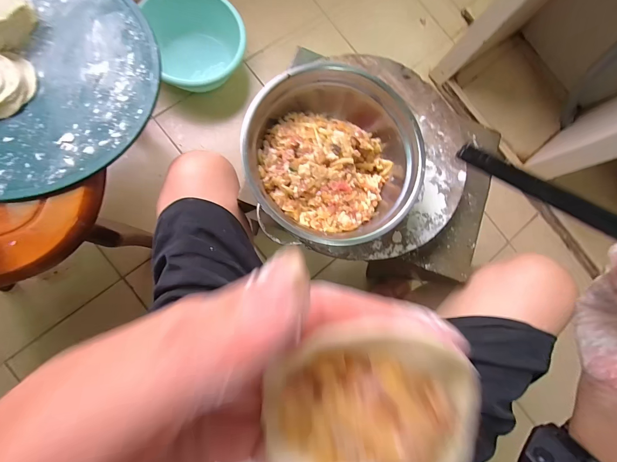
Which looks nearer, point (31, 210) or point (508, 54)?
point (31, 210)

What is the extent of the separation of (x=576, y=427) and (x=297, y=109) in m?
0.406

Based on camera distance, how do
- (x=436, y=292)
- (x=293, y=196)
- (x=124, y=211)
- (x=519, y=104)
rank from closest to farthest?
1. (x=293, y=196)
2. (x=436, y=292)
3. (x=124, y=211)
4. (x=519, y=104)

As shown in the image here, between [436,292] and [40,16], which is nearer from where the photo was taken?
[40,16]

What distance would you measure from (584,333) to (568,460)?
0.295ft

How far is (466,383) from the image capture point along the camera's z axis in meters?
0.097

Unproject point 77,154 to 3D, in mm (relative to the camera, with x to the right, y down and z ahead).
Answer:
(-282, -94, 365)

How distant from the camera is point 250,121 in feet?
1.052

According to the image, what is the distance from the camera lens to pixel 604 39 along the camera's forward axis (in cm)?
77.1

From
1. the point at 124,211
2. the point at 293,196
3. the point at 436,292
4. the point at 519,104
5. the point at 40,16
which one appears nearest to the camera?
the point at 293,196

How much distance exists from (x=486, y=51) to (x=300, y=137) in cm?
90.3

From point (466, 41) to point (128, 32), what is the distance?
0.809 m

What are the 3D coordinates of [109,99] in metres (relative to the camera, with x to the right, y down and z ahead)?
(-0.252, -0.167, 0.379)

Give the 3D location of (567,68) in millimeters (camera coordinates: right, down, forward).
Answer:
(775, -488, 895)

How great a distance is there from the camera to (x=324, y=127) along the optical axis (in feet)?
1.176

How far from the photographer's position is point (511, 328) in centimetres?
38.2

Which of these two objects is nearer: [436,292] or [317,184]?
[317,184]

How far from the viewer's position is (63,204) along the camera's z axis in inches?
14.61

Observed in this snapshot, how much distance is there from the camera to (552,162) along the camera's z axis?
0.838m

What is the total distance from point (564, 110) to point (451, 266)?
2.907ft

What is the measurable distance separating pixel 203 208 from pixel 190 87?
0.527 metres

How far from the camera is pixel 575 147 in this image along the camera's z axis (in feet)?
2.584

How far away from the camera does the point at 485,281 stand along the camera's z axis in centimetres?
44.7
